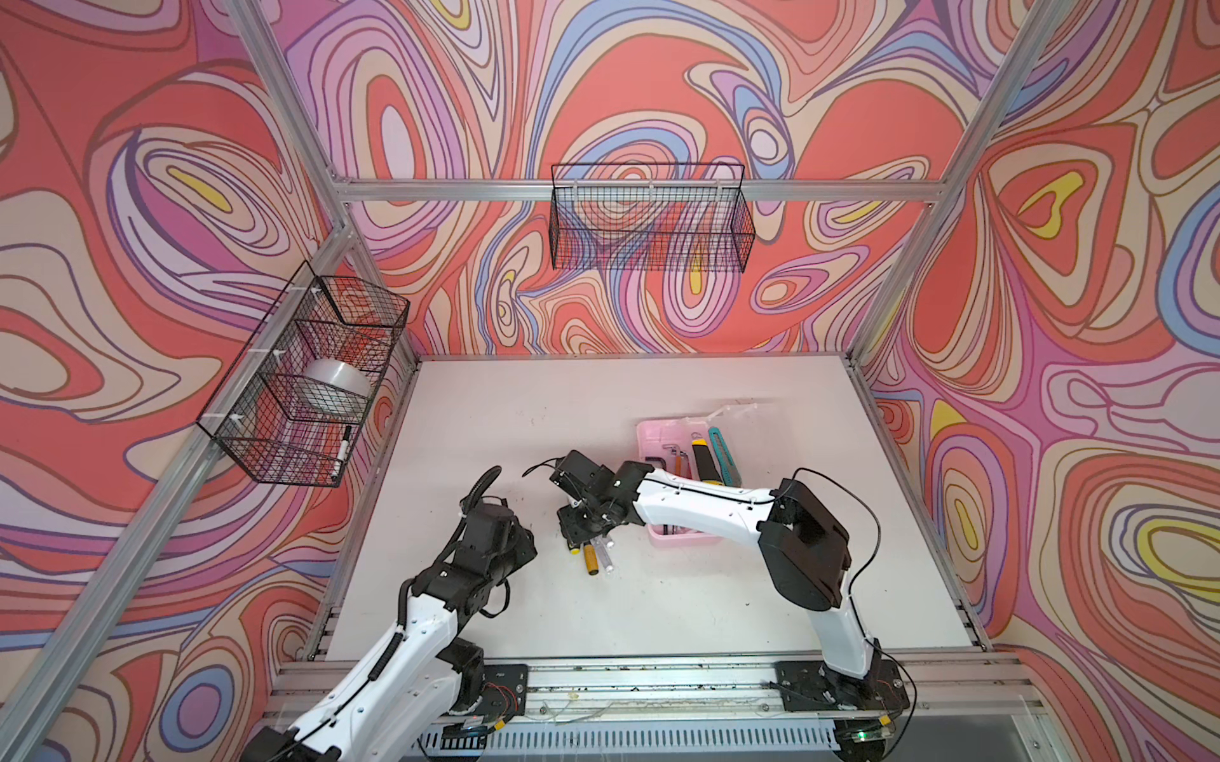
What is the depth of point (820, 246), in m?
1.05
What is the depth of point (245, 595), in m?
0.70
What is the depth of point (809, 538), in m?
0.54
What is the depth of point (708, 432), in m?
0.98
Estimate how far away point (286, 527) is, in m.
0.80
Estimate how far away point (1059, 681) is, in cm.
70.4
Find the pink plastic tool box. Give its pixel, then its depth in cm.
(674, 446), 103.0 cm
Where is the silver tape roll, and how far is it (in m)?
(336, 379), 0.745 m
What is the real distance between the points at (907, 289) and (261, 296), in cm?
129.5
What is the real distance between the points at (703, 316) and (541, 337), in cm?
42.6
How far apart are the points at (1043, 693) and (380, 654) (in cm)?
97.7
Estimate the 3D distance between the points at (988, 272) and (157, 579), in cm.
133.7
